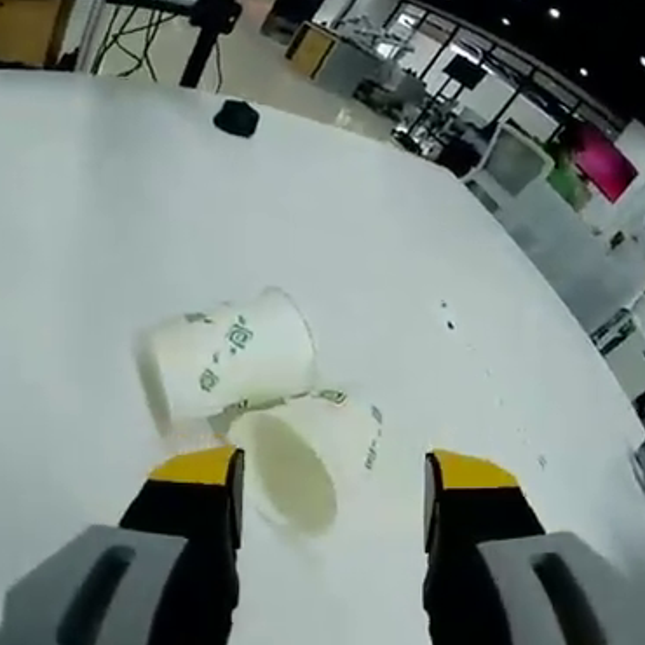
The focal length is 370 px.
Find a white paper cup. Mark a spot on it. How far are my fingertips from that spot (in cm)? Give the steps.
Where the fingertips would meet: pixel (361, 427), depth: about 12.8 cm
White paper cup: pixel (234, 354), depth: about 17.6 cm
Forward = object depth - fingertip depth = 17.6 - 12.8 = 4.8 cm
Right of the fingertips: about -5.9 cm
Down from the fingertips: about -1.7 cm
Distance = sqrt(forward^2 + right^2 + down^2) = sqrt(4.8^2 + (-5.9)^2 + (-1.7)^2) = 7.8 cm
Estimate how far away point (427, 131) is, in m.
4.619
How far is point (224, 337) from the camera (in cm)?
17.9
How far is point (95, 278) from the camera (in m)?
0.222
